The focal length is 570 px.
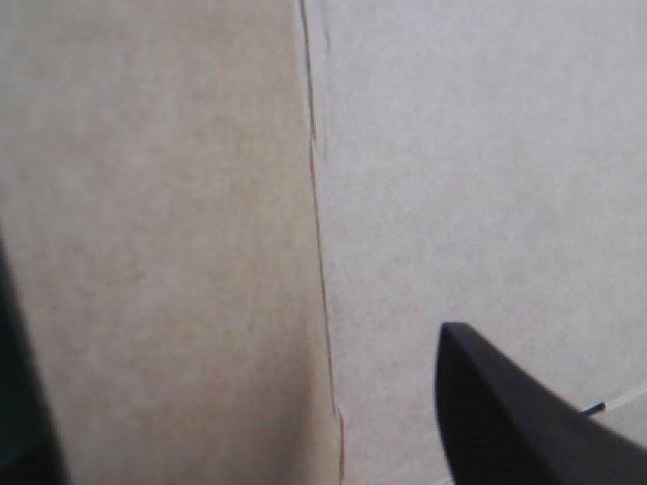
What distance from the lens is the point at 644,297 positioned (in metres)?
0.231

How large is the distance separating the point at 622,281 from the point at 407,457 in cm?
10.9

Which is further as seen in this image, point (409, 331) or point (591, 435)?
point (409, 331)

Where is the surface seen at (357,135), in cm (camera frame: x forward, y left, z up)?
(15.8, -1.0, 3.0)

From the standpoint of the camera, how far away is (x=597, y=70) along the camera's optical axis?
197 mm

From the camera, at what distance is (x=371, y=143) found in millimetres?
161

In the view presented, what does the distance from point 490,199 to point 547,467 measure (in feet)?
0.410

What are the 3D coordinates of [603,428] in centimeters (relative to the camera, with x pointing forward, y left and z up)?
(8.0, -3.8, -2.5)

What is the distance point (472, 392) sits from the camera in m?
0.097

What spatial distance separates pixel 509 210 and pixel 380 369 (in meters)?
0.067

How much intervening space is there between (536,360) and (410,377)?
55mm

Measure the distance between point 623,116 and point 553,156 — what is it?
0.119 ft

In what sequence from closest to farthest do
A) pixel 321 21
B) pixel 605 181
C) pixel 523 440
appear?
1. pixel 523 440
2. pixel 321 21
3. pixel 605 181

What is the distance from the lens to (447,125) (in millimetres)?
172

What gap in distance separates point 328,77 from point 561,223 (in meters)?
0.104

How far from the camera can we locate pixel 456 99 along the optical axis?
171mm

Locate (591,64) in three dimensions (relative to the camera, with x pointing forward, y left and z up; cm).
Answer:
(19.5, -9.1, 6.1)

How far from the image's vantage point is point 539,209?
196 millimetres

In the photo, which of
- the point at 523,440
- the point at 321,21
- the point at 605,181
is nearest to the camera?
the point at 523,440

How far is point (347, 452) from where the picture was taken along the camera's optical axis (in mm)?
176

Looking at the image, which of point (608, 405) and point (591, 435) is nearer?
point (591, 435)

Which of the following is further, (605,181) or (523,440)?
(605,181)

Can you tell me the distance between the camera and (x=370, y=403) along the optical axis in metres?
0.177
